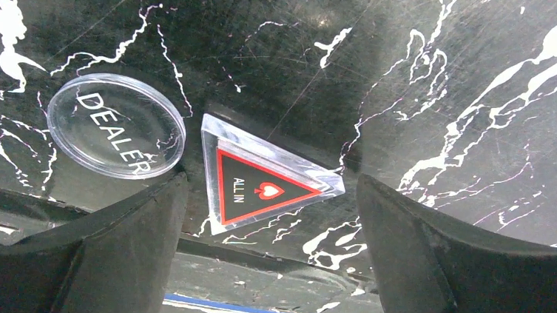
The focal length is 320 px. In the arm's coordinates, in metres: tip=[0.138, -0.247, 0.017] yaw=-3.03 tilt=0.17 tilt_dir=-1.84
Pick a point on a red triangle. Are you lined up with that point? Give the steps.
Red triangle: at (223, 154)
Where the gripper would land: (270, 180)
Gap right in the picture: about -0.020 m
Gap up in the picture: about 0.023 m
Picture right, in the arm's axes = (cos(yaw), sin(yaw)) = (cos(-3.03), sin(-3.03)) = (-0.994, -0.111)
Picture up, in the arm's axes = (-sin(yaw), cos(yaw)) = (0.111, -0.994)
Move = gap right * picture right + gap up * picture up = -0.020 * (-0.994, -0.111) + 0.023 * (0.111, -0.994) = (0.022, -0.021) m
New position = tip + move = (0.138, -0.247) + (0.022, -0.021) = (0.160, -0.268) m
Distance to move = sqrt(0.022^2 + (-0.021)^2) = 0.030 m
Lined up (within 0.02 m)? 0.030 >= 0.02, so no
